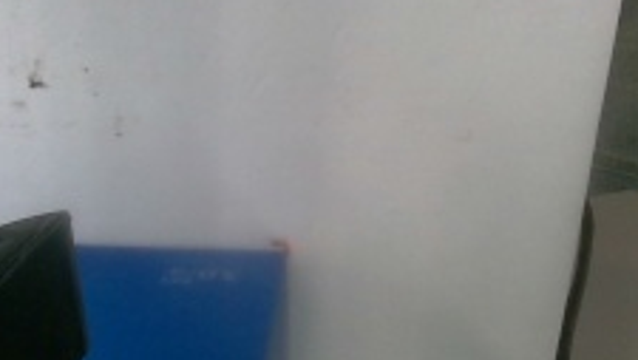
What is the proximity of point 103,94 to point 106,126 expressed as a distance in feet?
0.05

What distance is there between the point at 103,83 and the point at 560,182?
0.712 feet

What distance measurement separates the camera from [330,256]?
0.31 metres

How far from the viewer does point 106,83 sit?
0.28 m

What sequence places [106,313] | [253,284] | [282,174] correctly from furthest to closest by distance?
[282,174]
[253,284]
[106,313]

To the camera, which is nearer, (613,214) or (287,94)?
(287,94)

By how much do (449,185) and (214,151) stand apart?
11.2 centimetres

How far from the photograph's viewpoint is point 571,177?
29.1 cm

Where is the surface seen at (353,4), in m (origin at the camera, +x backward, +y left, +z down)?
(-0.269, -0.015, -0.075)

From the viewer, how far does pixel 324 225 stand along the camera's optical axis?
0.30 m

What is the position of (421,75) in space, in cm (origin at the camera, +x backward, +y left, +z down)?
(-27.8, -4.5, -4.7)

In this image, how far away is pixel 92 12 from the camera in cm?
27.2

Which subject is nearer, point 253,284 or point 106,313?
point 106,313

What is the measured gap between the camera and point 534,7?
0.880 feet

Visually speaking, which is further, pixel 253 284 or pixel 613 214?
pixel 613 214

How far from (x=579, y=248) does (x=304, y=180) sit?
0.14 metres

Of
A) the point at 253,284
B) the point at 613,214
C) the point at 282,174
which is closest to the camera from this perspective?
the point at 253,284

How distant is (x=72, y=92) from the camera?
283mm

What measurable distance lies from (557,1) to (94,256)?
0.789 ft

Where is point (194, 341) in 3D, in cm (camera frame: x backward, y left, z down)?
(-23.2, 4.8, 6.2)

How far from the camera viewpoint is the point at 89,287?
10.54 inches

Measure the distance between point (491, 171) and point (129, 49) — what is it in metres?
0.17

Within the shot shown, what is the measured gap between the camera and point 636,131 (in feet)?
1.28
